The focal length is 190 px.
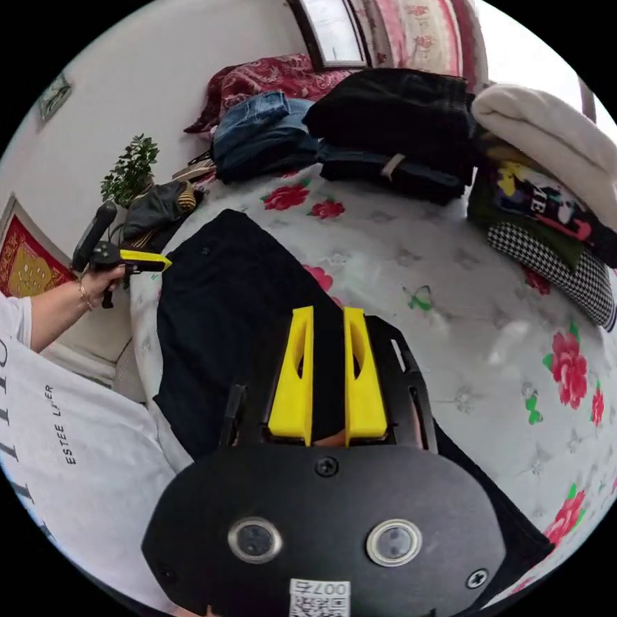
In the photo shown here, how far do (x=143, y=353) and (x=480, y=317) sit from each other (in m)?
0.704

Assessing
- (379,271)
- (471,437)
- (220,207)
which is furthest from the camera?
(220,207)

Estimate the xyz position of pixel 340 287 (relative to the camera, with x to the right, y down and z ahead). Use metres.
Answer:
(0.054, -0.035, 0.330)

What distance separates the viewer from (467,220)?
13.22 inches

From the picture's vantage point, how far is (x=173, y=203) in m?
0.593

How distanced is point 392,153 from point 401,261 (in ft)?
0.925

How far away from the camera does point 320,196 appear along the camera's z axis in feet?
1.622

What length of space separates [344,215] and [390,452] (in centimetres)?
47.0

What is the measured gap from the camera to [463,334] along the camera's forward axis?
23.9 centimetres

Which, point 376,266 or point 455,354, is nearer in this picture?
point 455,354

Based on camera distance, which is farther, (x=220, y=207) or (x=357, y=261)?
(x=220, y=207)

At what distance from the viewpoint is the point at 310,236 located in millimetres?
416

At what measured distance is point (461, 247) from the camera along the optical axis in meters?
0.312

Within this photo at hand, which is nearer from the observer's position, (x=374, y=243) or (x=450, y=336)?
(x=450, y=336)

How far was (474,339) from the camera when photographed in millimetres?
229

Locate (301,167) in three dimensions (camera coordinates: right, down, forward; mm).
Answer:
(-34, -533, 635)

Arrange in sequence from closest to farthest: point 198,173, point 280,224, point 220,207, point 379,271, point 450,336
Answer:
1. point 450,336
2. point 379,271
3. point 280,224
4. point 220,207
5. point 198,173

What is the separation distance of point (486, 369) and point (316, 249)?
0.371 metres

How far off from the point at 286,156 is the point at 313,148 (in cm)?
10.4

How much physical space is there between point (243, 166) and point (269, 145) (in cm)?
14.2

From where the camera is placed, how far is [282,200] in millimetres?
531

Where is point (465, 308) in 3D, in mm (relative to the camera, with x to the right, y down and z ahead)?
(254, -2, 256)

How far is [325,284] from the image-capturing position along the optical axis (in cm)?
34.1
